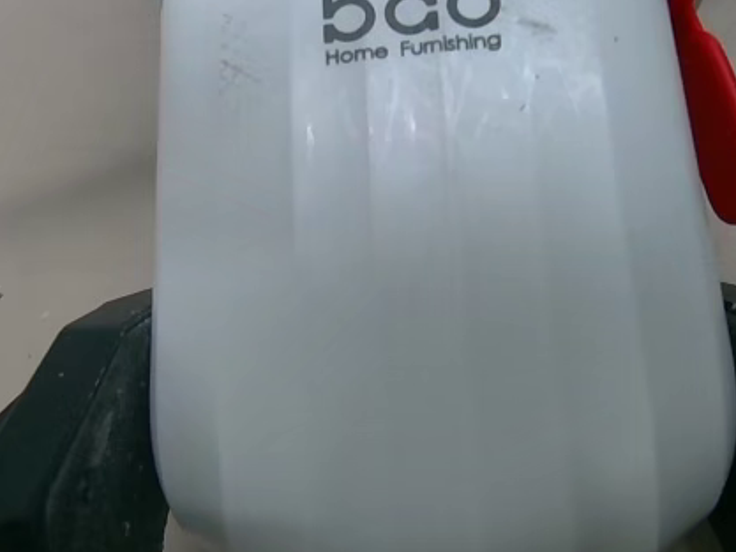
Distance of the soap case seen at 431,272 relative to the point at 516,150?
It comes to 0.6 inches.
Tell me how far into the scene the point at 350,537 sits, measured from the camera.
About 2.5 inches from the camera.
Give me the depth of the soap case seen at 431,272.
2.6 inches from the camera.
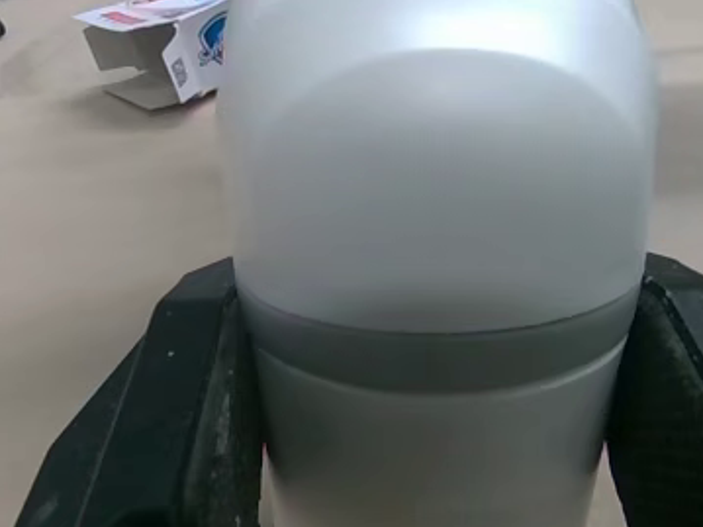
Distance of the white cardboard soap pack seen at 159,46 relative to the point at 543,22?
It comes to 11.1 inches.
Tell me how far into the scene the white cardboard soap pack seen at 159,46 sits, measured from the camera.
About 12.6 inches from the camera.
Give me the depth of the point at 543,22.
2.6 inches from the camera.
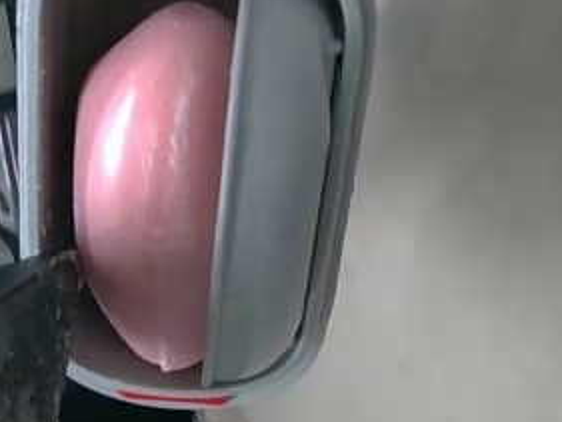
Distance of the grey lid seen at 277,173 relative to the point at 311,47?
It comes to 0.6 inches.
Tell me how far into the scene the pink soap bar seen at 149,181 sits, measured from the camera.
About 3.5 inches from the camera.
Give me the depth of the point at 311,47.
3.5 inches from the camera.
